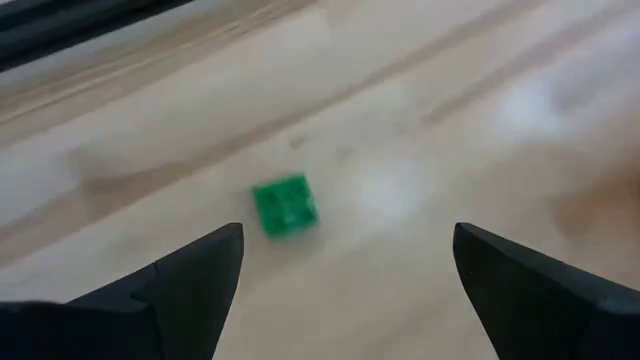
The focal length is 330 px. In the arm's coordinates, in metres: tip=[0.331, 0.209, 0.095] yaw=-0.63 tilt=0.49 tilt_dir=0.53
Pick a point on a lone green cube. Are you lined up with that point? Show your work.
Lone green cube: at (287, 206)
Going straight down, the gripper lands at: (308, 228)
Gap right in the image ≈ -0.014 m
Gap up in the image ≈ 0.014 m
Image right, in the arm's axes = (cos(yaw), sin(yaw)) = (cos(-0.63), sin(-0.63)) = (0.808, -0.589)
Image up, in the arm's axes = (-sin(yaw), cos(yaw)) = (0.589, 0.808)
Move = gap right × image right + gap up × image up = -0.014 × (0.808, -0.589) + 0.014 × (0.589, 0.808) = (-0.003, 0.020) m
Goal = tip + move = (0.331, 0.209) + (-0.003, 0.020) = (0.328, 0.229) m
Length of the move = √((-0.003)² + 0.020²) = 0.02022 m
Lined up (within 0.02 m)? 0.02022 ≥ 0.02, so no
